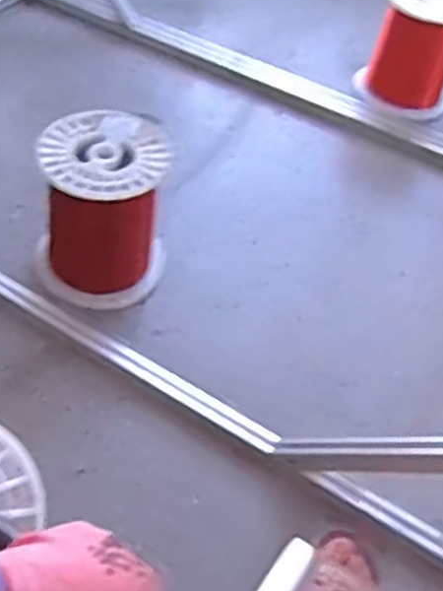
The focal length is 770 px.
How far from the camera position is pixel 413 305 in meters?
1.325

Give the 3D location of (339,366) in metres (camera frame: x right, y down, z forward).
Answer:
(0.176, 0.106, 1.210)

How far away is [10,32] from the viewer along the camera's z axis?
1721mm

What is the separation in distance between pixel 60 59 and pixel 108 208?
69.3 cm

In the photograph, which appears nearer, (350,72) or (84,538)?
(84,538)

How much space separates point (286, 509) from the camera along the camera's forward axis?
105.1 centimetres

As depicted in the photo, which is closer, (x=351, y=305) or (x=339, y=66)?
(x=351, y=305)

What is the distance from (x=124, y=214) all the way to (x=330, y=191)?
1.594 feet

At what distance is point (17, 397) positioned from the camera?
42.05 inches

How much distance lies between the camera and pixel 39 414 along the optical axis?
1056 mm

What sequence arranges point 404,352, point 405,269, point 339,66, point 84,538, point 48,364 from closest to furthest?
1. point 84,538
2. point 48,364
3. point 404,352
4. point 405,269
5. point 339,66

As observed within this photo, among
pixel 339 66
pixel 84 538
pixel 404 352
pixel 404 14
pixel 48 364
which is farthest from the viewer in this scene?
pixel 339 66

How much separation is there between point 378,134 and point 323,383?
70.4 cm

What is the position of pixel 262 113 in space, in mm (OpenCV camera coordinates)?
(83, -378, 1600)

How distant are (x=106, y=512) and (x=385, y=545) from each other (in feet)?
1.119

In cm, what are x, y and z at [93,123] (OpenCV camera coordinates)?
(-19.5, -26.1, 114.5)

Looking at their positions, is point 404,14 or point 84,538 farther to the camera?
point 404,14

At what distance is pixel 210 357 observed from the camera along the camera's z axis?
1.194m

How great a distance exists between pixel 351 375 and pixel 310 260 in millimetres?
240

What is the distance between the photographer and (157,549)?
0.954 meters

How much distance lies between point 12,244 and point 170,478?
506mm

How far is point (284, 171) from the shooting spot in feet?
4.910

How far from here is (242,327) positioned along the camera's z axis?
1.229 metres
